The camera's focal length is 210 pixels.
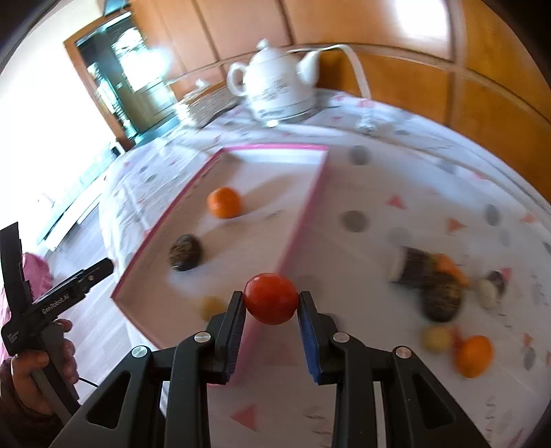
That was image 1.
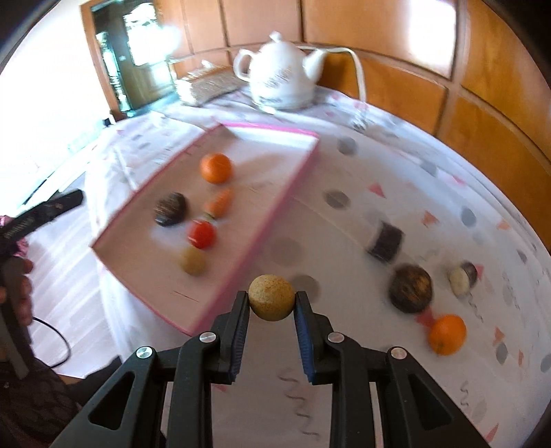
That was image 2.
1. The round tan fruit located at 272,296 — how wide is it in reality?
2.5 centimetres
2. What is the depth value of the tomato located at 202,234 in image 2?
19.6 centimetres
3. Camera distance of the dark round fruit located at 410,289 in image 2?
15.3 centimetres
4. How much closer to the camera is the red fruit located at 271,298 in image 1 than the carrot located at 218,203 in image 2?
11.7 centimetres
